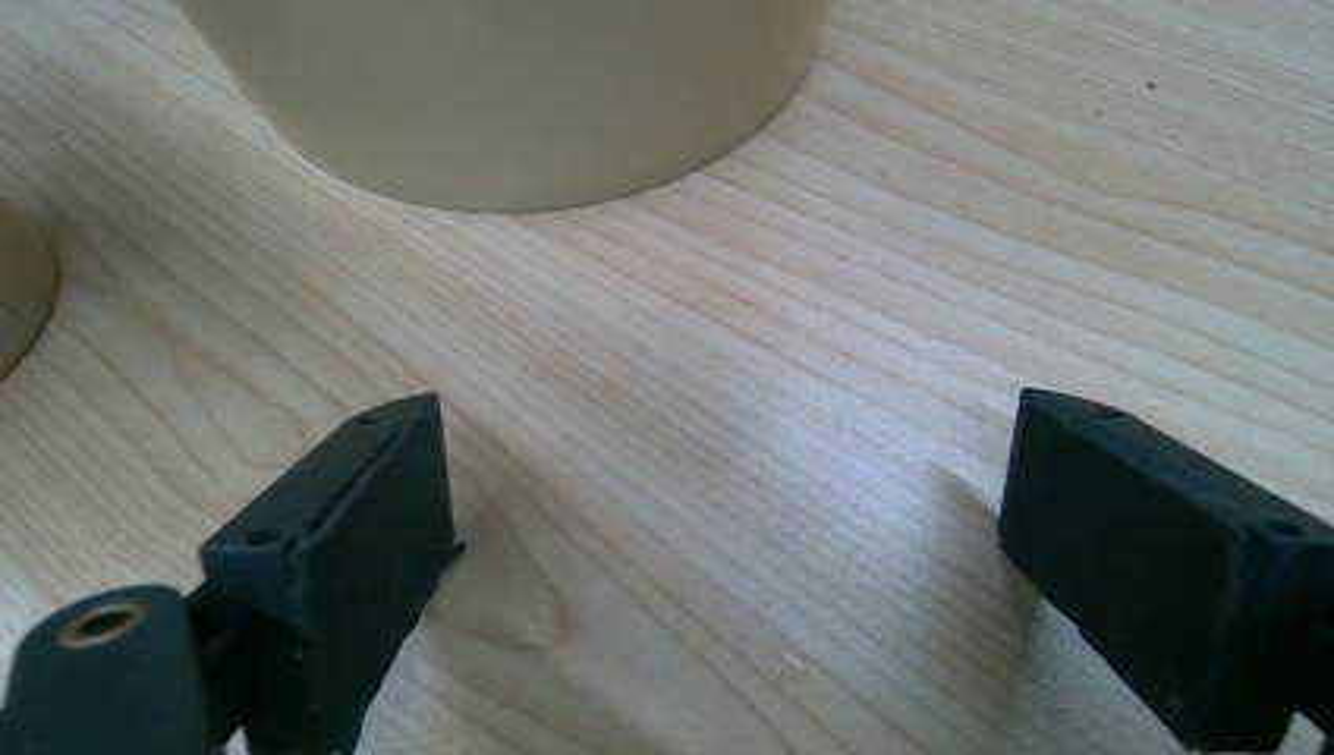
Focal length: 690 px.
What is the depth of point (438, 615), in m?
0.10
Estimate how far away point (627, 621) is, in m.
0.10
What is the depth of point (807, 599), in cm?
9.7
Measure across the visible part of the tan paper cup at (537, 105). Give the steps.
Actual size ≈ 10.1 cm
Opposite edges: (259, 105), (781, 105)
Apparent size = 781 − 259 = 522 px
